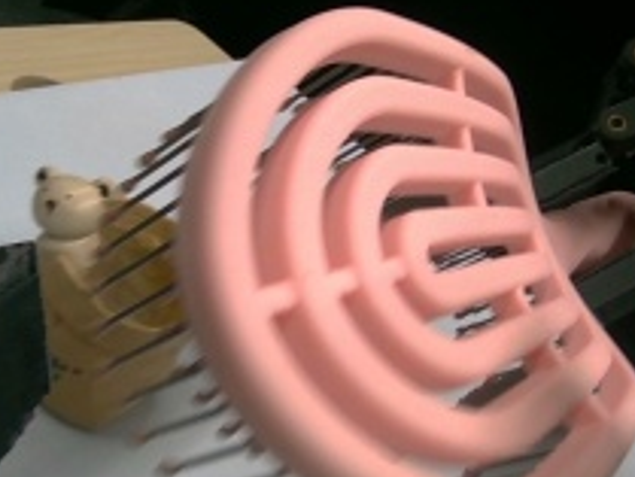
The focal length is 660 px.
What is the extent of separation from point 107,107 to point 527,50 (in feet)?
3.086

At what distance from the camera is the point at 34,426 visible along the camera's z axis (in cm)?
28.5

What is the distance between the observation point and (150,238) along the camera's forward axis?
0.308 metres

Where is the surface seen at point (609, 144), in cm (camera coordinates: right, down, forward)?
(7.8, -2.5, 17.7)

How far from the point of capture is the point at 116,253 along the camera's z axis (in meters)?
0.306

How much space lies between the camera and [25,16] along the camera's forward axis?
1.773 metres

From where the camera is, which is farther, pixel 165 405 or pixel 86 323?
pixel 165 405

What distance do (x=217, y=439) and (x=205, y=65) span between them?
422mm

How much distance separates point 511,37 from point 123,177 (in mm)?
978

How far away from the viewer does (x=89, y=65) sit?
54.3cm

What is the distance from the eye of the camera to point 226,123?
3.24 inches

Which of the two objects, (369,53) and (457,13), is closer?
(369,53)

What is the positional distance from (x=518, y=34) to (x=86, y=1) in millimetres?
1070

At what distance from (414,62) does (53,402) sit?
24.2 cm

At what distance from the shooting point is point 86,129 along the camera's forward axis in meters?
0.450

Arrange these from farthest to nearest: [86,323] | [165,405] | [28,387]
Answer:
[165,405] > [86,323] > [28,387]

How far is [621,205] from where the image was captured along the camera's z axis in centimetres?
19.8

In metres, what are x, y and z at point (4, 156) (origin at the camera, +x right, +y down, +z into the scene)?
(-0.189, -0.049, 0.391)

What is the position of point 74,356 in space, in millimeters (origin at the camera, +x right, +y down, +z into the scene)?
(-99, 48, 267)

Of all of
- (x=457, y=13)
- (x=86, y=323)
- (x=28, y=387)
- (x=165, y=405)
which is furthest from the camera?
(x=457, y=13)

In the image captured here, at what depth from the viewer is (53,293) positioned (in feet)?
0.846

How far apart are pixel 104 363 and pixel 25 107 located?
0.241 metres
